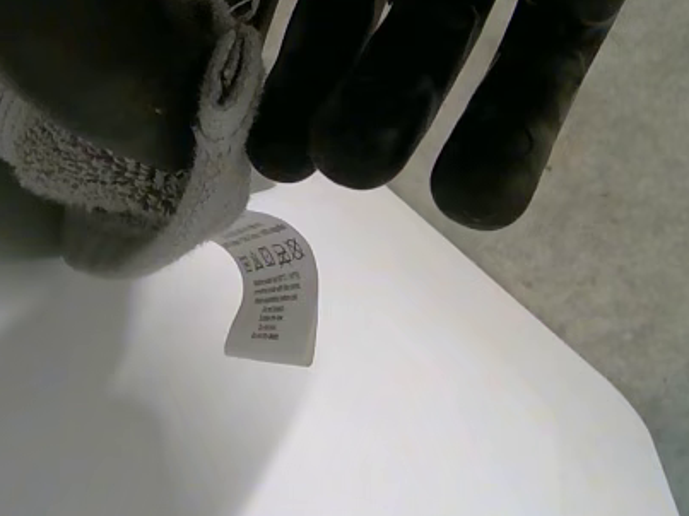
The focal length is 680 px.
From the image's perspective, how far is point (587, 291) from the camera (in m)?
0.648

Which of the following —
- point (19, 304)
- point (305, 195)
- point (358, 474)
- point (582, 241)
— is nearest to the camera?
point (19, 304)

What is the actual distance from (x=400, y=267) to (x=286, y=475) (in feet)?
0.930

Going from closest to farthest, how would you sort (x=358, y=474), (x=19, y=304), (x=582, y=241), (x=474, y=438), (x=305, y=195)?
(x=19, y=304)
(x=358, y=474)
(x=474, y=438)
(x=305, y=195)
(x=582, y=241)

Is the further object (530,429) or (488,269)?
(488,269)

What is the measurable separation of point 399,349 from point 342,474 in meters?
0.136

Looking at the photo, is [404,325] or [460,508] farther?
[404,325]

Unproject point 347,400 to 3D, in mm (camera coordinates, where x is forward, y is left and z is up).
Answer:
(323, -1, -67)

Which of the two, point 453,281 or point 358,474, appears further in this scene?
point 453,281

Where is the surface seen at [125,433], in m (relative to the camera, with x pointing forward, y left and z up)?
(0.217, 0.072, -0.058)

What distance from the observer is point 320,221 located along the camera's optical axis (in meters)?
0.481

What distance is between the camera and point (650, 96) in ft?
1.926

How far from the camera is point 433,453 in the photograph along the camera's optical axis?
341mm

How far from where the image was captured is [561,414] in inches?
20.13

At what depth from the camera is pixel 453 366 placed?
442 millimetres

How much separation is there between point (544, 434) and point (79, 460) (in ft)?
1.122

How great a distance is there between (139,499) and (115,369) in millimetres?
50

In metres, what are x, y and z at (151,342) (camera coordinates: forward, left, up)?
(0.259, 0.076, -0.033)

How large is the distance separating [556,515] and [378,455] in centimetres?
13.8

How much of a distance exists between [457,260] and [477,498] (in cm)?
31.4

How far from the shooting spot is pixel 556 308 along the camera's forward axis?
0.659 m

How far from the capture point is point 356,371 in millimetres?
348

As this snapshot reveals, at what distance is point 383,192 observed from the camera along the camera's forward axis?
2.084 ft
